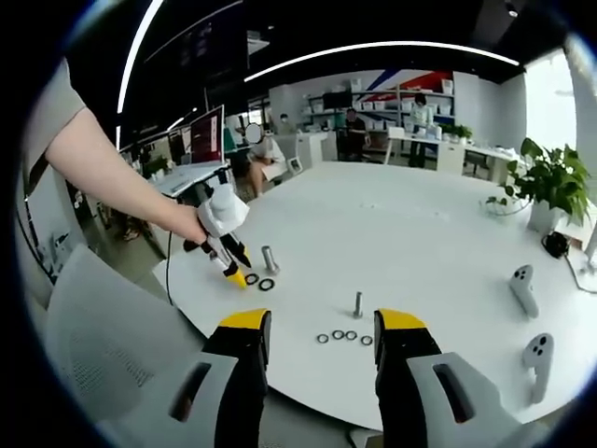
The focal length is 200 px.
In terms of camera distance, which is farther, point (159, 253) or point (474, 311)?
point (159, 253)

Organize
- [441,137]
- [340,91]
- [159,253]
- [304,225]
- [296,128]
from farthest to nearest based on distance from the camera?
[296,128]
[340,91]
[441,137]
[159,253]
[304,225]

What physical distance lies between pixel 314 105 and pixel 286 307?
6226mm

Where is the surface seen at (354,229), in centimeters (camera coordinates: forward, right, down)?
(53.9, 10.9, 1.1)

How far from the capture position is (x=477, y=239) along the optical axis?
416 millimetres

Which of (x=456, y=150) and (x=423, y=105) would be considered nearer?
(x=456, y=150)

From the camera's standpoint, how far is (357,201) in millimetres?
691

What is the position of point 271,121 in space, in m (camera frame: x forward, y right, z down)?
(5.883, -1.433, -3.466)

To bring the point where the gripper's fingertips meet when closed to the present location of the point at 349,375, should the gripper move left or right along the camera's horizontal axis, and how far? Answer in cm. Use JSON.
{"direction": "right", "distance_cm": 3.7}

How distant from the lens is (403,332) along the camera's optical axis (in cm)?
7.7

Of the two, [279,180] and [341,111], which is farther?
[341,111]

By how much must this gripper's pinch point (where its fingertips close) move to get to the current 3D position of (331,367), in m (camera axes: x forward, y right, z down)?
(0.099, 0.013, 0.147)

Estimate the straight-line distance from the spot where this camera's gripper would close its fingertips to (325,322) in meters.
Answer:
0.202

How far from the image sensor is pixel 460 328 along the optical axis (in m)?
0.231

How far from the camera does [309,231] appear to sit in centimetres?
54.9

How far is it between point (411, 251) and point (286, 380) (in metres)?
0.376

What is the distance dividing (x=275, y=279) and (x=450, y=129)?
3.467 meters

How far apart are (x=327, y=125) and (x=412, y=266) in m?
4.952

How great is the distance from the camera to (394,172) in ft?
3.214

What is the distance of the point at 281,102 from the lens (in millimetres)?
5517

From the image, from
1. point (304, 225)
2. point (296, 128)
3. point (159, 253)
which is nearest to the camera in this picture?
point (304, 225)

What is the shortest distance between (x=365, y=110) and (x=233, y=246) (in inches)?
223.37

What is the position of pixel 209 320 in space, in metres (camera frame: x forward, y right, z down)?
(0.308, -0.202, 0.183)

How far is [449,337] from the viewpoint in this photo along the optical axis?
8.83 inches

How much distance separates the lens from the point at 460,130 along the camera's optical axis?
222.7 cm

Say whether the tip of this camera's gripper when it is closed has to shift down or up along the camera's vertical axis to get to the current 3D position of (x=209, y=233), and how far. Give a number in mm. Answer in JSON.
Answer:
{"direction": "up", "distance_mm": 40}

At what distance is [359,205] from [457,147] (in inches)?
100.16
